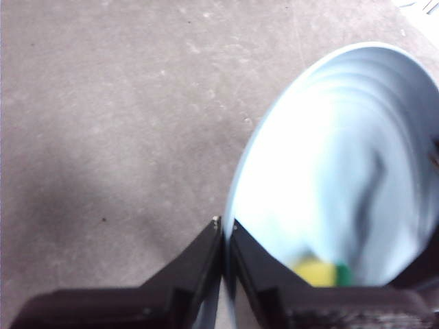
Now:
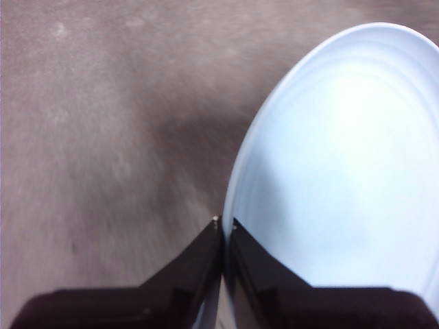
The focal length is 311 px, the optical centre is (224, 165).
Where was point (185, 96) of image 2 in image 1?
[49, 164]
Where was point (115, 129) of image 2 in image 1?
out of view
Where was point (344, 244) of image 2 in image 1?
hidden
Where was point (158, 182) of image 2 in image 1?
[16, 242]
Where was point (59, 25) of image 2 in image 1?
out of view
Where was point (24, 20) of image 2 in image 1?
out of view
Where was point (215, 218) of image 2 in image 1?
on the gripper
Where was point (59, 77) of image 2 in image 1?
out of view
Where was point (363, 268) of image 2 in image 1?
hidden
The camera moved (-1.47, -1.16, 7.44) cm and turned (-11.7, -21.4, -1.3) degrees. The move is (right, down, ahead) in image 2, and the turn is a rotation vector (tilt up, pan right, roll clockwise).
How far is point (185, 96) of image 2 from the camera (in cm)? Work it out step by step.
Match in image 1: (49, 164)
Lens distortion: small
With the camera's turn undone = (49, 164) rotated by (11.7, 21.4, 1.3) degrees = (179, 101)
Disparity in x = 179 − 185 = -6 px, too small to triangulate
Estimated depth ≈ 27.8 cm
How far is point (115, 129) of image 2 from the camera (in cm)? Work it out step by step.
Match in image 1: out of view, so can't triangulate
Estimated depth ≈ 27.0 cm
